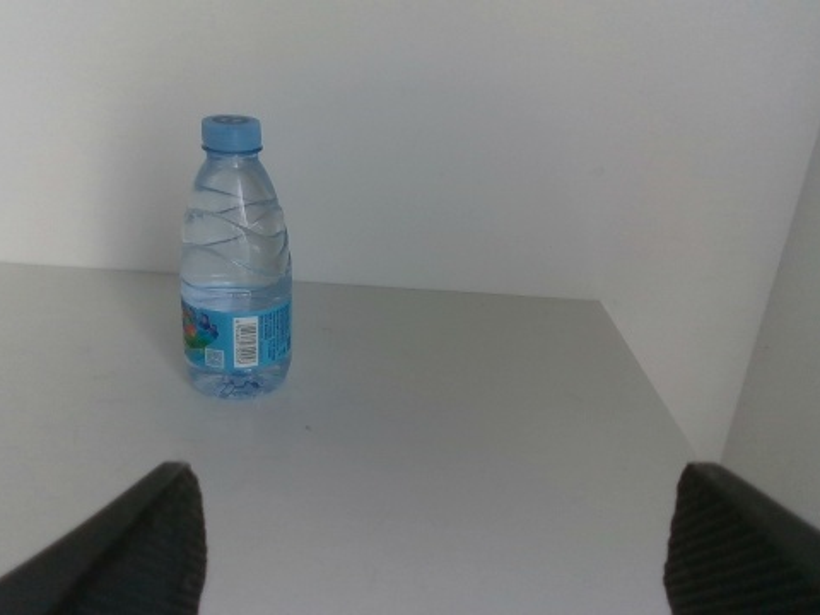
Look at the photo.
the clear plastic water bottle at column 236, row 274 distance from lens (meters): 0.46
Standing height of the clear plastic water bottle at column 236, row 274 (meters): 0.16
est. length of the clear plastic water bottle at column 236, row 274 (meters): 0.17
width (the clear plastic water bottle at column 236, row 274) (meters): 0.06
